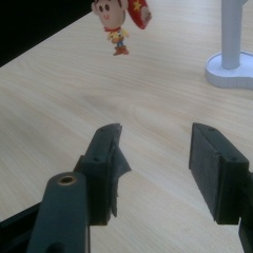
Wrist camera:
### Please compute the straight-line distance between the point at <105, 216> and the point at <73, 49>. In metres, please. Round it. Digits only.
0.44

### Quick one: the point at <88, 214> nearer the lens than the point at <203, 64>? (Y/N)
Y

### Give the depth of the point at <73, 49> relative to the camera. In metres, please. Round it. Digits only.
0.46

